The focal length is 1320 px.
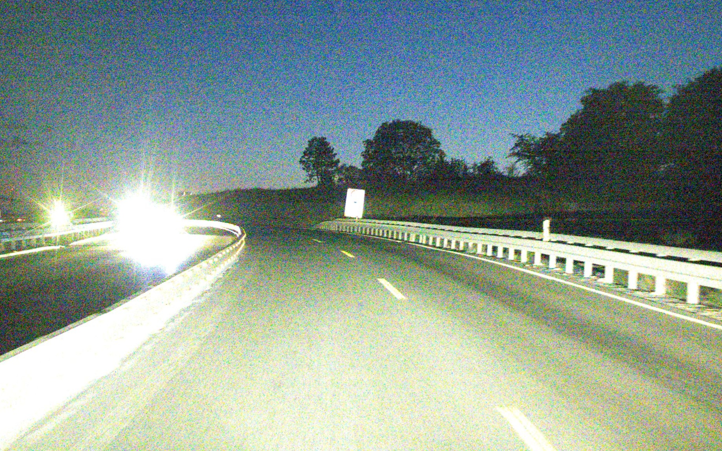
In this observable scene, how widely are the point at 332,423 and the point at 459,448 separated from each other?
113cm

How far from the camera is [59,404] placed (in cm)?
933

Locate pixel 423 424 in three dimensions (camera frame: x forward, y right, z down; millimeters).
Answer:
(9271, 438, 1390)

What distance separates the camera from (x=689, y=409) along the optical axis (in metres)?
10.4

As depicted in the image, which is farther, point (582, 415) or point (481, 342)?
point (481, 342)

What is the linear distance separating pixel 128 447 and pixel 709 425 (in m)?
4.21

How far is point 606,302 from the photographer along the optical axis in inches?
855

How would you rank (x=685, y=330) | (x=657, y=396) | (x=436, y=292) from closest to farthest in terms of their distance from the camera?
1. (x=657, y=396)
2. (x=685, y=330)
3. (x=436, y=292)

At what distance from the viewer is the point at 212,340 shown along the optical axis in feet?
49.0

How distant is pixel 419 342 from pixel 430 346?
1.02 ft

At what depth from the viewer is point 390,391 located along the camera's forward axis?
10888 mm

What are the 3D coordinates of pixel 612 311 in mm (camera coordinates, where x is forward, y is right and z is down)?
(19809, 3775, 1286)

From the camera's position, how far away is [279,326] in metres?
16.8

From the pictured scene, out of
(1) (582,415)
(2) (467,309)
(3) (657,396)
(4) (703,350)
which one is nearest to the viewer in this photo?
(1) (582,415)

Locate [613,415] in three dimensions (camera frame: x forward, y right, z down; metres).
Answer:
(9.76, 1.86, 1.40)

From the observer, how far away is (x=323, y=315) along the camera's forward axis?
18283mm

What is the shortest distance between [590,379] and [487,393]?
1.55 metres

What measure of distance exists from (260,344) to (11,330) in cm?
345

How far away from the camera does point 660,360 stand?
13.4m

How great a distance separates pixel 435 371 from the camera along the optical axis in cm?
1232

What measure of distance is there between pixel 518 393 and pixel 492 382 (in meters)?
0.68

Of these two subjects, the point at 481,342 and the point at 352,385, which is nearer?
the point at 352,385

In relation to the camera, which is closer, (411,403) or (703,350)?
(411,403)
